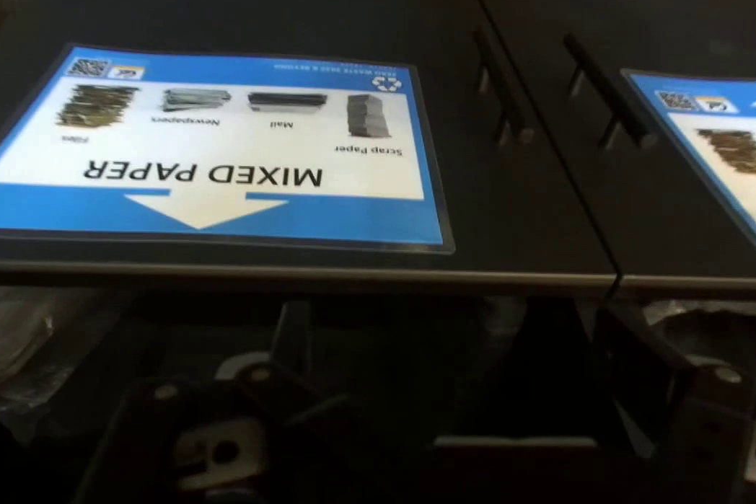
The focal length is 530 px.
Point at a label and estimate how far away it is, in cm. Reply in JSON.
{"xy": [172, 146], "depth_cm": 36.2}
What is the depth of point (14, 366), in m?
0.396
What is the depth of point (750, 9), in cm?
64.3
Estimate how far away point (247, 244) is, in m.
0.302
